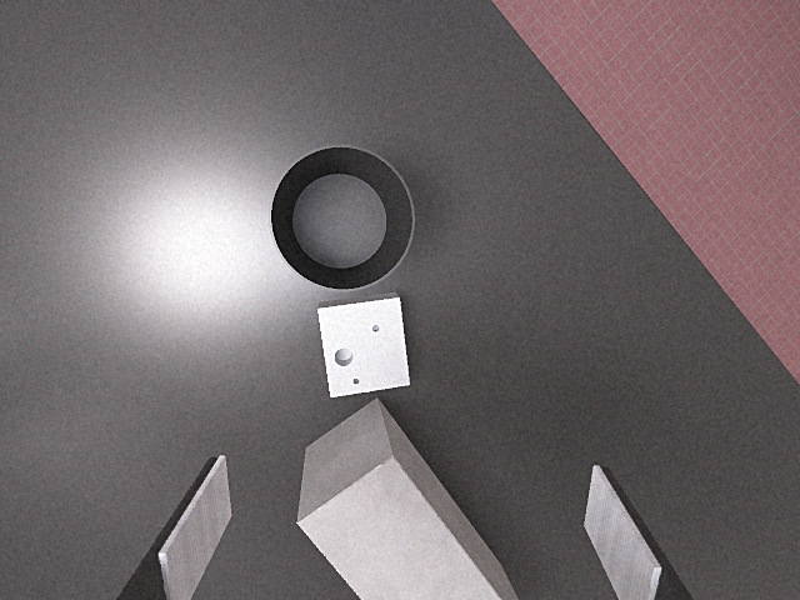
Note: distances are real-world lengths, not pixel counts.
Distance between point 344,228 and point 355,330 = 7cm
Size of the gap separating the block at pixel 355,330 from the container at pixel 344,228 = 2cm
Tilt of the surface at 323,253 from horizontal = 0 deg
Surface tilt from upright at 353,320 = 90 deg
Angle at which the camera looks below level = 78 deg
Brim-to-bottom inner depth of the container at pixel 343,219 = 9cm
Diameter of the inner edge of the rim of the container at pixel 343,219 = 7cm
